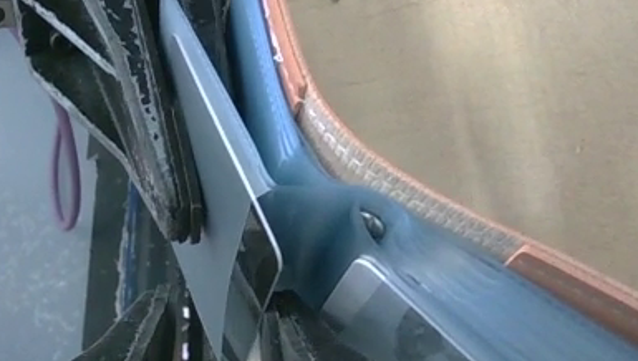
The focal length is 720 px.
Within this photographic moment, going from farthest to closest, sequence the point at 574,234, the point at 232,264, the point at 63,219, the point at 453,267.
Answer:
the point at 63,219 > the point at 574,234 > the point at 232,264 > the point at 453,267

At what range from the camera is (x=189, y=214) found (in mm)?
148

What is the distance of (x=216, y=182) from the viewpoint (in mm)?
137

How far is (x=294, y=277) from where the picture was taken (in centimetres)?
12.8

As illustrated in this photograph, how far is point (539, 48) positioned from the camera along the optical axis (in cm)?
26.2

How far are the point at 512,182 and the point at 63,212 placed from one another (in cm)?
36.6

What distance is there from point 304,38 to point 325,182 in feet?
0.829

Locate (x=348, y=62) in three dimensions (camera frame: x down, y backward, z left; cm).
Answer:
(-5.5, -33.6, -1.3)

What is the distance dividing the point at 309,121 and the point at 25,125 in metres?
0.572

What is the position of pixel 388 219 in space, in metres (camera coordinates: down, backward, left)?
(0.006, -0.118, -0.011)

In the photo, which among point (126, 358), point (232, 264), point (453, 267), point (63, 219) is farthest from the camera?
point (63, 219)

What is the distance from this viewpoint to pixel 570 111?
0.247 m

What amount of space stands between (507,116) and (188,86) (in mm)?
154

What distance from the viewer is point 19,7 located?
0.582ft

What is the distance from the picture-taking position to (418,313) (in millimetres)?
116

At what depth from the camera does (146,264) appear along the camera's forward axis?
0.418 metres

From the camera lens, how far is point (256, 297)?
132 millimetres

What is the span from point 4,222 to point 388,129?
43.7 cm

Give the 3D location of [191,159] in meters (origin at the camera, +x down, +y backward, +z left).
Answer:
(-0.004, -0.147, 0.027)

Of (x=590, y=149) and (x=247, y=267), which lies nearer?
(x=247, y=267)

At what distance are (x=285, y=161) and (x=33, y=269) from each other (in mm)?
468

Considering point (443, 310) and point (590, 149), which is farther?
point (590, 149)
